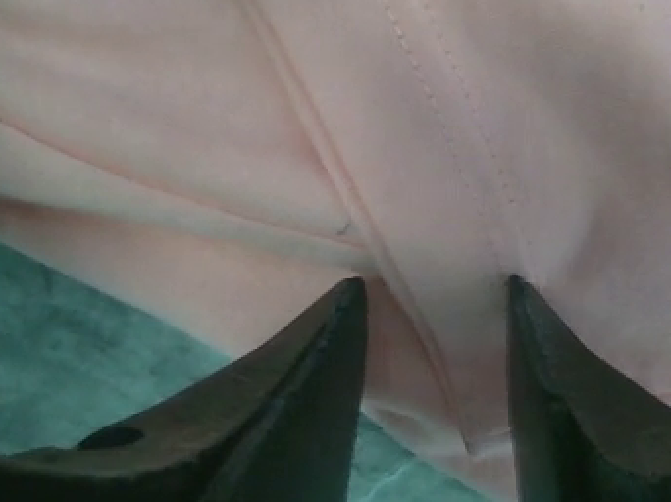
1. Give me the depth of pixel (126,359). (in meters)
0.177 m
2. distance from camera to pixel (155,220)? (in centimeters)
14.9 cm
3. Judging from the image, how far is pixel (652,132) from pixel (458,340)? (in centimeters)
5.5 cm
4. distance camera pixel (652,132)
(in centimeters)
12.9 cm
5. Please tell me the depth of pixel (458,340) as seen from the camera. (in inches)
6.0 in
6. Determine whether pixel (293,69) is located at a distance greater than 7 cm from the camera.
yes
